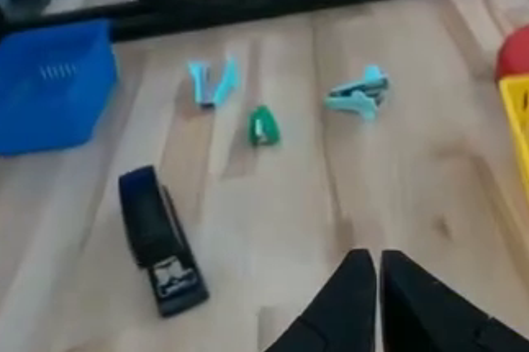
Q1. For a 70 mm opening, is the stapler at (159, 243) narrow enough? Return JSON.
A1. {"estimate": true}

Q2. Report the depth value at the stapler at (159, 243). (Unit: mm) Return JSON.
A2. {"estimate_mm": 313}

